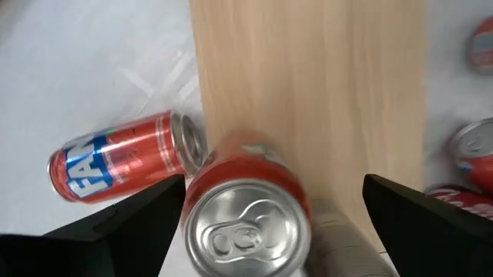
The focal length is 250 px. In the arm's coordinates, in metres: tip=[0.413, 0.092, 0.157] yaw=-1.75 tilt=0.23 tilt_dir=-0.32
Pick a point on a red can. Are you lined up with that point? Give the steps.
Red can: pixel (246, 208)
Spot straight below the gripper: (271, 184)
Offset right in the picture: about -0.011 m
Offset up in the picture: about -0.009 m
Picture right, in the arm's axes = (cos(yaw), sin(yaw)) = (cos(-1.75), sin(-1.75)) = (-0.178, -0.984)
Picture up, in the arm's axes = (-sin(yaw), cos(yaw)) = (0.984, -0.178)
Move = offset right * picture right + offset up * picture up = -0.011 * (-0.178, -0.984) + (-0.009) * (0.984, -0.178) = (-0.007, 0.012) m
Goal = tip + move = (0.413, 0.092) + (-0.007, 0.012) = (0.406, 0.104) m
Distance to move = sqrt((-0.007)^2 + 0.012^2) = 0.014 m
Lined up (within 0.02 m)? 0.014 < 0.02, so yes
